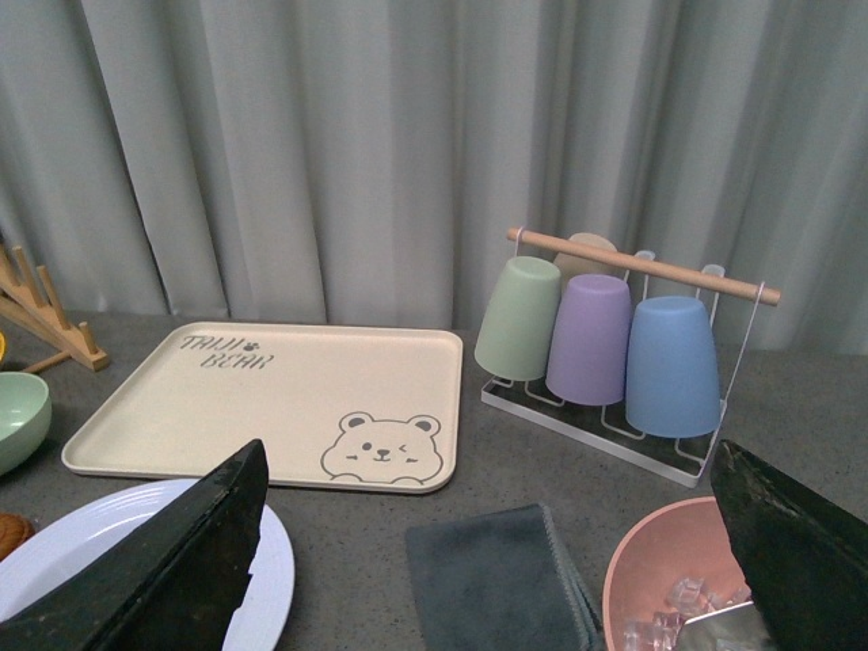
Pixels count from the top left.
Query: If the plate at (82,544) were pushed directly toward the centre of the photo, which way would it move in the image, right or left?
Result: right
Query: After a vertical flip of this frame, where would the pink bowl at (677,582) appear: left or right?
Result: right
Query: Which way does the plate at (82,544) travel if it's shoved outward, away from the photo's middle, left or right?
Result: left
